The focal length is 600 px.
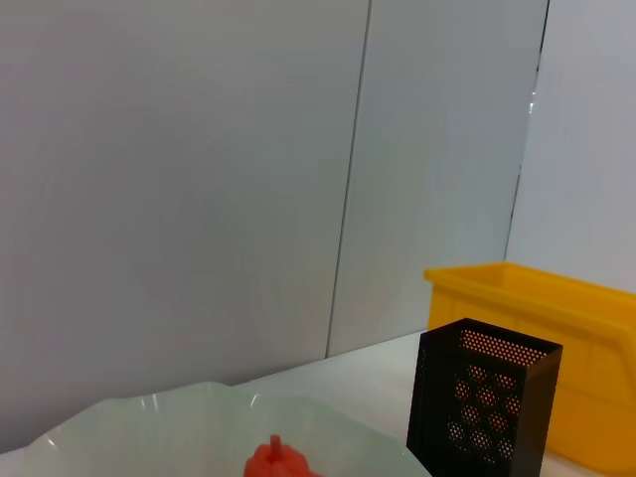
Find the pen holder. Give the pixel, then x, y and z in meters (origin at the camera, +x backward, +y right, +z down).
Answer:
[482,413], at (-0.379, 0.106, 0.107)

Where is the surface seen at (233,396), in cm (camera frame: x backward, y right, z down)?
(-40.7, -5.2, 10.4)

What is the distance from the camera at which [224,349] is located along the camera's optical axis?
54.4 cm

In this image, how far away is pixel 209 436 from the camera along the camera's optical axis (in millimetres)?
392

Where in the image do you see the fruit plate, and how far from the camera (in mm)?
[149,426], 374 mm

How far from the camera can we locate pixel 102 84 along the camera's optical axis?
41.6 cm

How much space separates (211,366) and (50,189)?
214mm

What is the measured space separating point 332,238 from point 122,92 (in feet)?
0.876

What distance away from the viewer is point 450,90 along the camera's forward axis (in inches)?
28.65

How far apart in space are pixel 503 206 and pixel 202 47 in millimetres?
574

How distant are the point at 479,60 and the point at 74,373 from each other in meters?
0.594

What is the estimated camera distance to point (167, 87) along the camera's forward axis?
45.2 centimetres

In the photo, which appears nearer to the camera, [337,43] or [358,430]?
[358,430]

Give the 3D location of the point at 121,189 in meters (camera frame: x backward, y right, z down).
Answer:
(-0.442, -0.138, -0.038)

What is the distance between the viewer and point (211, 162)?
493 mm

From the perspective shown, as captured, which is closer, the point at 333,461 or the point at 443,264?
the point at 333,461

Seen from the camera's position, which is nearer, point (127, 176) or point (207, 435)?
point (207, 435)

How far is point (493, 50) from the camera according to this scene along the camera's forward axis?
0.785m

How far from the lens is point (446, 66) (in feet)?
2.335
